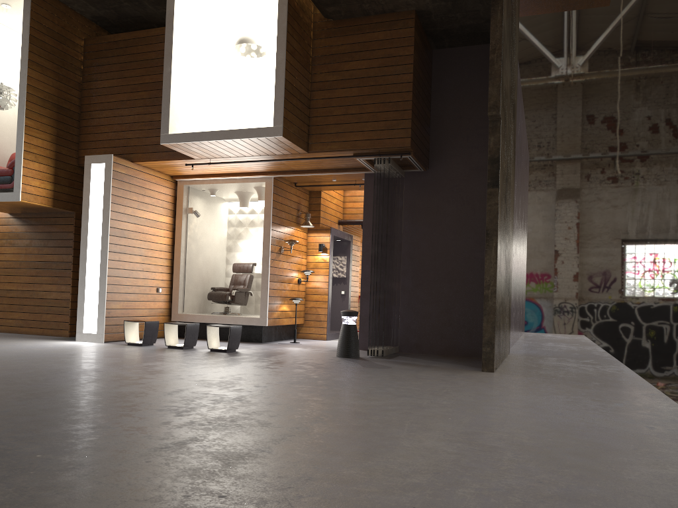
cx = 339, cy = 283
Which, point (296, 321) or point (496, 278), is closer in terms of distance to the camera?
point (496, 278)

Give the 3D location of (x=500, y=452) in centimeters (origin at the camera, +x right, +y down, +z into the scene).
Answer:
(93, 97, 336)

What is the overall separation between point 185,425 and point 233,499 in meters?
1.44

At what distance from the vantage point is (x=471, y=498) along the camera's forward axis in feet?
8.32

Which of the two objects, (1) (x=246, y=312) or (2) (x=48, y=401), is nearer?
(2) (x=48, y=401)

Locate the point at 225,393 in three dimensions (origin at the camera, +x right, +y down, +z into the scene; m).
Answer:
(-0.97, 0.95, 5.01)

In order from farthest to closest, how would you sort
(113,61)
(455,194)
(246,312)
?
(246,312), (113,61), (455,194)

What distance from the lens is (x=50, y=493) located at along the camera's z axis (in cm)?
241

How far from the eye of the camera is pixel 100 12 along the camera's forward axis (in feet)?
33.9

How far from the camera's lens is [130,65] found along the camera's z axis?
33.2 ft

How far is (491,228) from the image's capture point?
7417mm

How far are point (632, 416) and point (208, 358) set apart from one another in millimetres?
5146

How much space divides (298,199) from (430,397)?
7.17 meters

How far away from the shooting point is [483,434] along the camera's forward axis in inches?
149

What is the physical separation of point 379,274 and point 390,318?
72cm

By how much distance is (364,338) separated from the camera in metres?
10.0

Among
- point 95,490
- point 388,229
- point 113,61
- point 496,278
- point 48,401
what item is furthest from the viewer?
point 113,61

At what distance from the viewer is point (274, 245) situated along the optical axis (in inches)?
421

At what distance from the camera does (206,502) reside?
237 centimetres

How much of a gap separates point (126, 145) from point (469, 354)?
6.77 meters

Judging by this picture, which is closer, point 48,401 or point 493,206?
point 48,401

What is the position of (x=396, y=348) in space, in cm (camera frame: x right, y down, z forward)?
(92, 104, 941)

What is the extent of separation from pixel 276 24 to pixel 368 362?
609 centimetres
